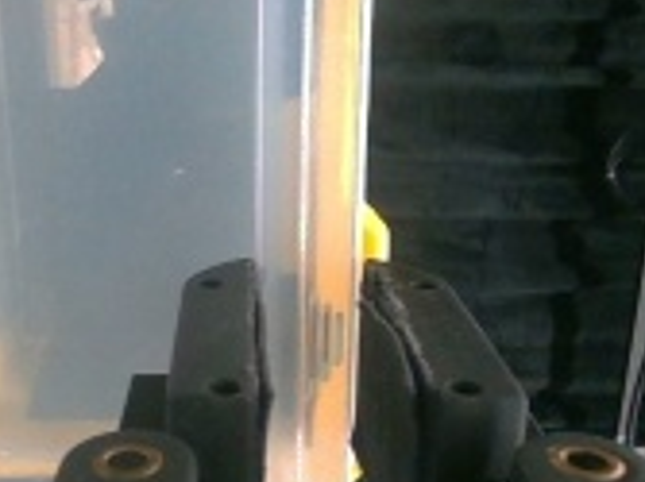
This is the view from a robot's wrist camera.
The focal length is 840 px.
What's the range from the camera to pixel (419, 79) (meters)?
around 1.973 m

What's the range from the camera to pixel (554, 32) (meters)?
around 1.996 m

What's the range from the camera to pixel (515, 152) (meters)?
around 2.047 m

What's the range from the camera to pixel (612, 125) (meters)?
around 2.066 m

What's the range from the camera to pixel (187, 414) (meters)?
around 0.077 m

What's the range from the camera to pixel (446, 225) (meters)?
around 2.067 m

